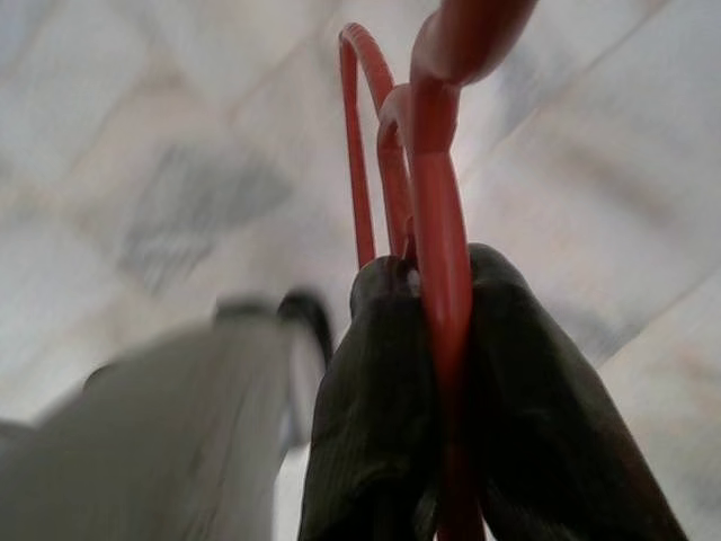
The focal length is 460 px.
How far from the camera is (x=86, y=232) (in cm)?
60.6

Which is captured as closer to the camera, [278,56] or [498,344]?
[498,344]

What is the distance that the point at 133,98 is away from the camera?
0.594 meters

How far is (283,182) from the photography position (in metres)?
0.600

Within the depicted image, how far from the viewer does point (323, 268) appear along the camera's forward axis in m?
0.608

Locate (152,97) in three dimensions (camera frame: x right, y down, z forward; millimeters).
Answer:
(-279, -217, 594)

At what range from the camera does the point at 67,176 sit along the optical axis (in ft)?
1.973

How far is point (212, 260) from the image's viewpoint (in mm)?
608

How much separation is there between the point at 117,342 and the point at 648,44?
0.812 meters

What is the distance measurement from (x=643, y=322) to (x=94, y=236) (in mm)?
758

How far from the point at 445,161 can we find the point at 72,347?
69.7 centimetres

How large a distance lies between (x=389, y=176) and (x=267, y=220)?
513 mm

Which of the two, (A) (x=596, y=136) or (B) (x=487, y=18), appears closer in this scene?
(B) (x=487, y=18)

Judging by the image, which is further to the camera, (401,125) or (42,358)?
(42,358)

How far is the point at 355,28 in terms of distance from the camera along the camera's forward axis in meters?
0.144

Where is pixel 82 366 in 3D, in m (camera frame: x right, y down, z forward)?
(-0.388, 0.145, 0.617)

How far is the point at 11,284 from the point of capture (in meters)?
0.611

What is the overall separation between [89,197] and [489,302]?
66.7 centimetres

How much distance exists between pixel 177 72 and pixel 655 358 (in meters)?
0.754

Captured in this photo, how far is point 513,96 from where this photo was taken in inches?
23.36

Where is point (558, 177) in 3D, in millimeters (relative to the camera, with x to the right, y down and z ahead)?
(259, -112, 601)
